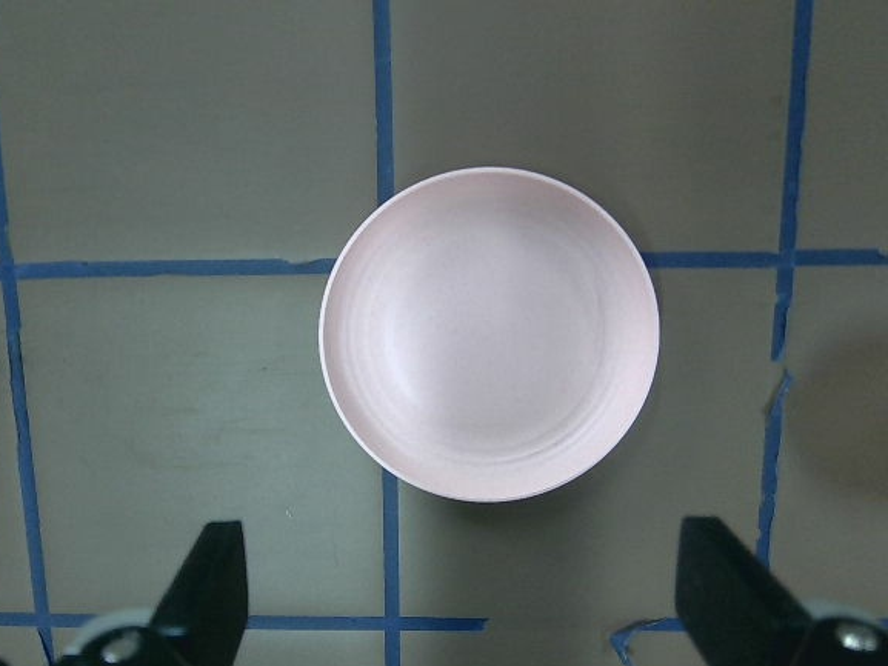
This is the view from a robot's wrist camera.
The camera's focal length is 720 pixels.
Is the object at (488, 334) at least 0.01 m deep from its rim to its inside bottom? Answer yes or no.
Yes.
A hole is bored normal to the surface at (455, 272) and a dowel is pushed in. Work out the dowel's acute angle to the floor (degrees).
88°.
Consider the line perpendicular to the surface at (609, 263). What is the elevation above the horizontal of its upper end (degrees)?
48°.
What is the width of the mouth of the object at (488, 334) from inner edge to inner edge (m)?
0.19 m.
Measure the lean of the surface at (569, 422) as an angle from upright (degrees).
69°.
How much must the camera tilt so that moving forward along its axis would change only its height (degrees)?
7°.
